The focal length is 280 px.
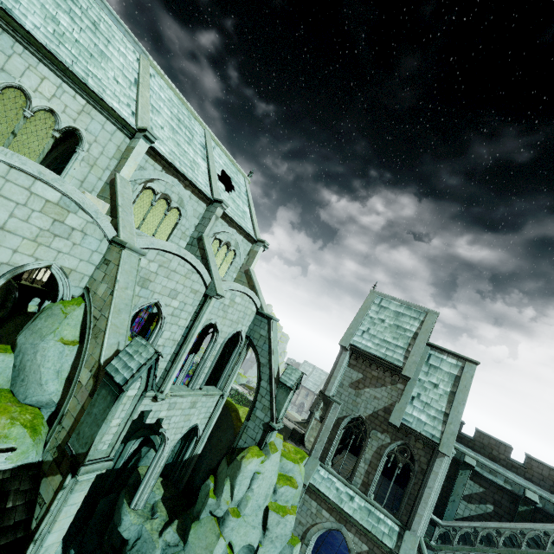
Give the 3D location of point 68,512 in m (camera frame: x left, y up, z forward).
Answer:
(5.75, -6.52, 7.65)

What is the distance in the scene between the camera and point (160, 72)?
17688 millimetres

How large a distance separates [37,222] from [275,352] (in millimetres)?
14744

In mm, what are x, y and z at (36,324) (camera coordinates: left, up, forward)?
(8198, -1610, 9453)

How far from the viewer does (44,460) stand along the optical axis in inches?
326

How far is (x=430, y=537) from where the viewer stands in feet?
55.9

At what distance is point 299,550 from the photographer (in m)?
18.4

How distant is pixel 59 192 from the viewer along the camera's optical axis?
29.6 ft

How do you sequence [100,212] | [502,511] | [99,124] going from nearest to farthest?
[100,212] < [99,124] < [502,511]

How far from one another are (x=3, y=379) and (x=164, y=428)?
9530 millimetres

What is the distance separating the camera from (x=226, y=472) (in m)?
16.2

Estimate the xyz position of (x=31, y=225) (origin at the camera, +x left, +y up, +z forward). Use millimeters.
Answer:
(7738, 1624, 8734)

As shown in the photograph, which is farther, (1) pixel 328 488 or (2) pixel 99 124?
(1) pixel 328 488

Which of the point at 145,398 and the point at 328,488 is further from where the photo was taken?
the point at 328,488

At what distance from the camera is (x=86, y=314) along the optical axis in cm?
1020

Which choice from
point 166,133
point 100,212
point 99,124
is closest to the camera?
point 100,212

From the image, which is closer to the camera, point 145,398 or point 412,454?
point 145,398

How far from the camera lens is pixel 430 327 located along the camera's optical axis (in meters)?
21.2

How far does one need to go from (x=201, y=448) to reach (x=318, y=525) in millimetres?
9265

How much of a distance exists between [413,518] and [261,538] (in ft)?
30.3

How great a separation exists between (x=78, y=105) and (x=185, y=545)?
21824mm

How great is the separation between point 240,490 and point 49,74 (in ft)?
69.9

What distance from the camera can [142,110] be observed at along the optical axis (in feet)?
46.3
